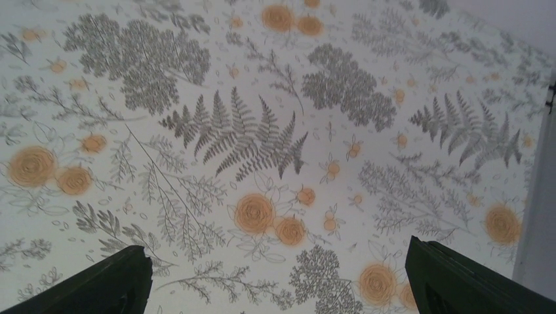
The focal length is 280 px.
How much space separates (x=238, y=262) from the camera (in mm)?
272

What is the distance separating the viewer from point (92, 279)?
0.224 feet

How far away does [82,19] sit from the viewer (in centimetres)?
30.4

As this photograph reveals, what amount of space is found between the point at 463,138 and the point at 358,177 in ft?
0.50

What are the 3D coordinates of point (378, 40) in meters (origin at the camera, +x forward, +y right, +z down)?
(0.362, 0.129, -0.155)

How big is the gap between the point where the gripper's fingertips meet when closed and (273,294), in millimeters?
200

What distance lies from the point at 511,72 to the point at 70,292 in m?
0.51

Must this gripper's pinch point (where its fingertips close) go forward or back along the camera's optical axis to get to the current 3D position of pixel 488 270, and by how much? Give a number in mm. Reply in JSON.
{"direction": "back", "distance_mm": 25}

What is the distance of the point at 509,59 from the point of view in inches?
15.38

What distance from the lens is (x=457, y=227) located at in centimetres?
31.8

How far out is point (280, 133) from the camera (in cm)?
31.0

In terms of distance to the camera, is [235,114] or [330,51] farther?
[330,51]

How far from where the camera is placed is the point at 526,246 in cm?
33.2

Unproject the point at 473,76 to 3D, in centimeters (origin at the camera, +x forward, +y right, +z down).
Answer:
(37.4, 26.1, -11.2)

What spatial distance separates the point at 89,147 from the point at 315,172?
0.23m

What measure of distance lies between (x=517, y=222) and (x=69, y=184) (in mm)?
491

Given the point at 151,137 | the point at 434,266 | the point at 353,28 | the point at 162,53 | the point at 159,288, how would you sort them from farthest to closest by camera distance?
1. the point at 353,28
2. the point at 162,53
3. the point at 151,137
4. the point at 159,288
5. the point at 434,266

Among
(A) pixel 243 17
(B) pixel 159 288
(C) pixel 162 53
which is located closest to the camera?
(B) pixel 159 288

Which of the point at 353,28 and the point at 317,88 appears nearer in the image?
the point at 317,88

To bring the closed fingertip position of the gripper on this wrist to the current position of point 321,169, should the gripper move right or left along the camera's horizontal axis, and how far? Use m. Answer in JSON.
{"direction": "right", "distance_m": 0.044}

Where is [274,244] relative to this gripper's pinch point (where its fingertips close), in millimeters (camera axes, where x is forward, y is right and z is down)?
(186, -7, 52)

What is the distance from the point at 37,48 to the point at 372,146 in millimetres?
373

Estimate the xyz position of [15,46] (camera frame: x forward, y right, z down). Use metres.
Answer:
(0.286, -0.270, -0.116)

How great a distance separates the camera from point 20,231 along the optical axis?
0.817 feet

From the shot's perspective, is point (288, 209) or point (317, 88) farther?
point (317, 88)

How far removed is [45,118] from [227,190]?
0.19 metres

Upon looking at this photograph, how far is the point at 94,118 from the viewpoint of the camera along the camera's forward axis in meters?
0.28
